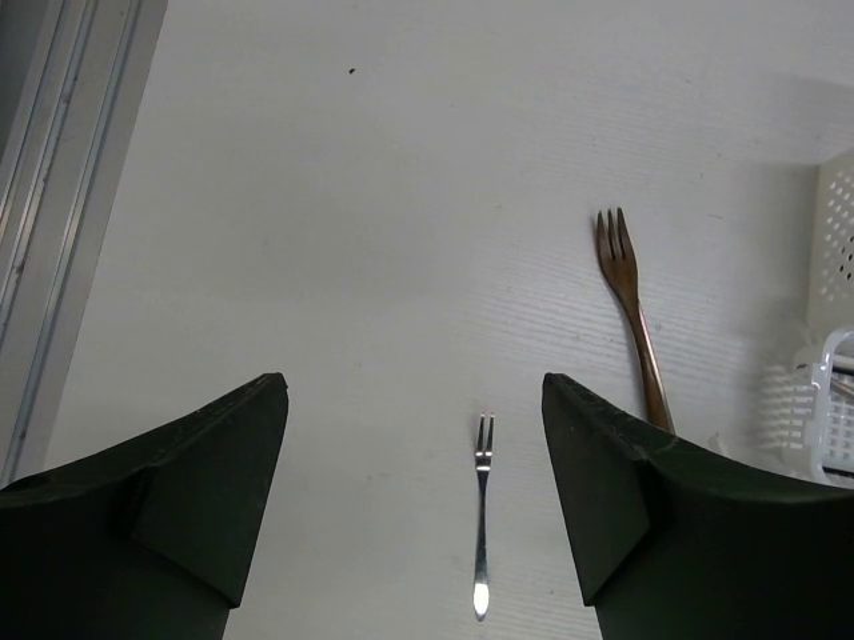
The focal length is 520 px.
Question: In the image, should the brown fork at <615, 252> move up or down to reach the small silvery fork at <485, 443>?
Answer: down

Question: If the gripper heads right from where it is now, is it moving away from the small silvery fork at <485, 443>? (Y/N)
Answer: N

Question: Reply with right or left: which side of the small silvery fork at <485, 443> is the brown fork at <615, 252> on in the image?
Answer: right

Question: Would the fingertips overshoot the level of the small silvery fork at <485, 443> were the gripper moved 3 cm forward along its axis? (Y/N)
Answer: N

